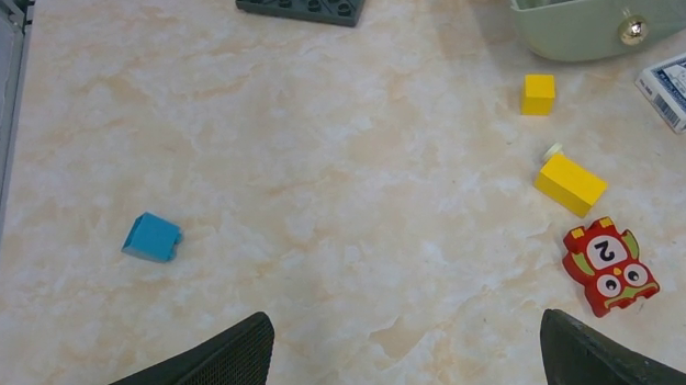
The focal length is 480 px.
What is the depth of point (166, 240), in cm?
38.5
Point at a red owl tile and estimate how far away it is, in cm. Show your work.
Location: (603, 265)
Edges: (587, 228), (627, 306)
Span in pixels = √((627 − 587)² + (306 − 228)²) = 88 px
True span ≈ 6.6 cm
Depth = focal length × true span / span in pixels = 480 × 6.6 / 88 = 36.0 cm
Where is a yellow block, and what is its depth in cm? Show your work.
Location: (564, 182)
Edges: (543, 166), (595, 201)
Span in pixels = √((595 − 543)² + (201 − 166)²) = 63 px
True span ≈ 5.0 cm
Depth = focal length × true span / span in pixels = 480 × 5.0 / 63 = 38.1 cm
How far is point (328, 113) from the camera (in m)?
0.445
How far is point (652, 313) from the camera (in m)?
0.364
